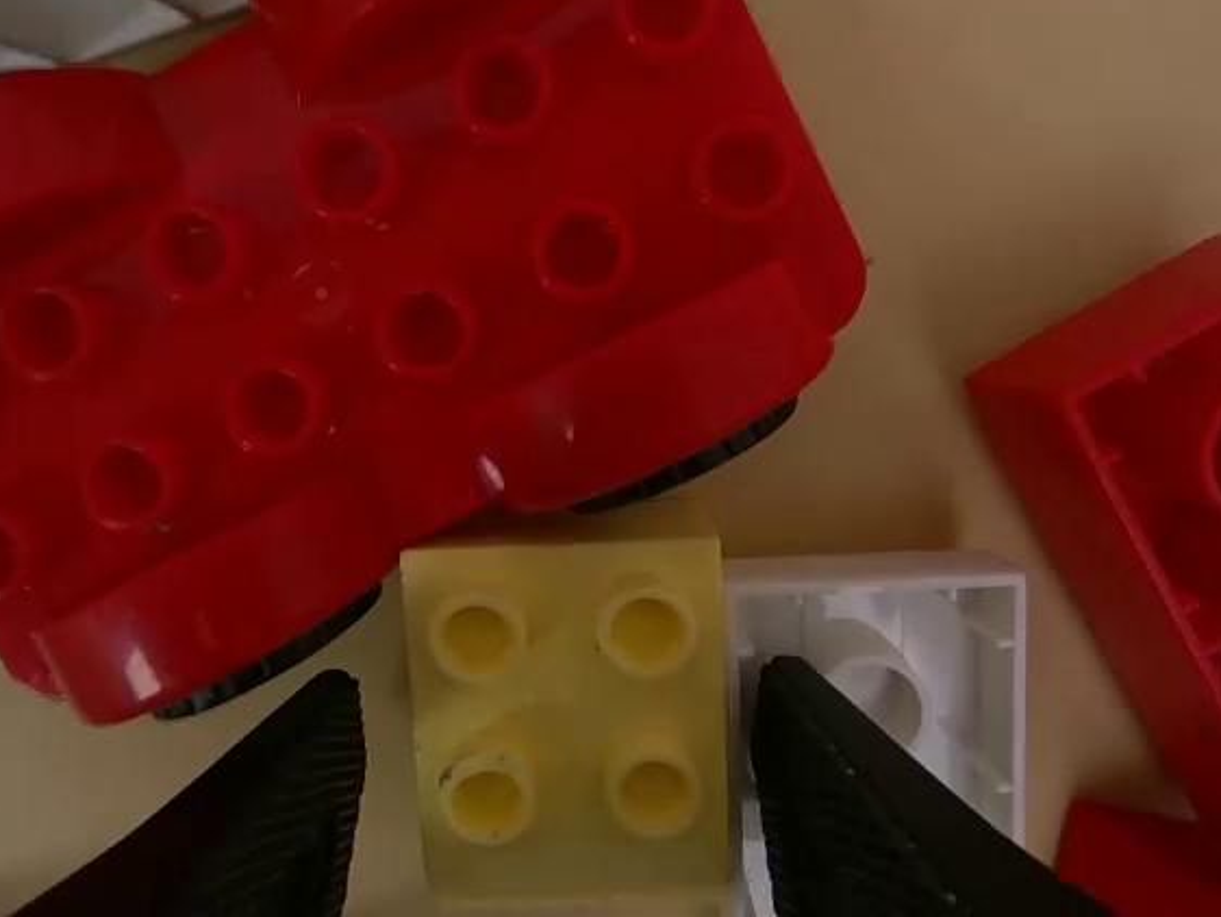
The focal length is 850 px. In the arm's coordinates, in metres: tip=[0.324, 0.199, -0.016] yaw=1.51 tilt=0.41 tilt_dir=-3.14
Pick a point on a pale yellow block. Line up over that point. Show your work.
Pale yellow block: pixel (572, 709)
Spot straight below the gripper: (561, 711)
Offset right in the picture: about 0.001 m
Offset up in the picture: about 0.006 m
Picture right, in the arm's axes = (cos(yaw), sin(yaw)) = (cos(1.51), sin(1.51)) = (0.061, 0.998)
Picture up, in the arm's axes = (-sin(yaw), cos(yaw)) = (-0.998, 0.061)
Move = offset right * picture right + offset up * picture up = 0.001 * (0.061, 0.998) + 0.006 * (-0.998, 0.061) = (-0.006, 0.001) m
Goal = tip + move = (0.324, 0.199) + (-0.006, 0.001) = (0.318, 0.200) m
Length of the move = sqrt((-0.006)^2 + 0.001^2) = 0.006 m
Lined up to begin with (within 0.02 m)? 0.006 < 0.02, so yes
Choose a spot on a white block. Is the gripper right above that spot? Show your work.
White block: pixel (993, 709)
Spot straight below the gripper: (561, 711)
Offset right in the picture: about 0.048 m
Offset up in the picture: about -0.001 m
Picture right, in the arm's axes = (cos(yaw), sin(yaw)) = (cos(1.51), sin(1.51)) = (0.061, 0.998)
Picture up, in the arm's axes = (-sin(yaw), cos(yaw)) = (-0.998, 0.061)
Move = offset right * picture right + offset up * picture up = 0.048 * (0.061, 0.998) + (-0.001) * (-0.998, 0.061) = (0.004, 0.048) m
Goal = tip + move = (0.324, 0.199) + (0.004, 0.048) = (0.328, 0.247) m
Length of the move = sqrt(0.004^2 + 0.048^2) = 0.048 m
Lined up (within 0.02 m)? 0.048 >= 0.02, so no
